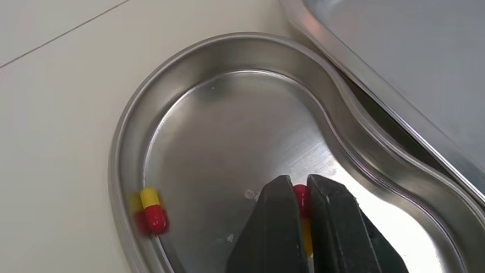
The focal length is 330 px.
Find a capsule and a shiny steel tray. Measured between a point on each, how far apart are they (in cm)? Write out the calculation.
Capsule: at (156, 221), depth ≈ 14.1 cm
Shiny steel tray: at (242, 110), depth ≈ 17.0 cm
Difference across the image ≈ 6.2 cm
Depth difference = 17.0 − 14.1 = 2.9 cm
Distance = √(difference across the image² + depth difference²) = √(6.2² + 2.9²) = 6.8 cm
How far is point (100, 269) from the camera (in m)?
0.138
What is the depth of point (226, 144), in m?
0.164
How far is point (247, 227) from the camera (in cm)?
7.5
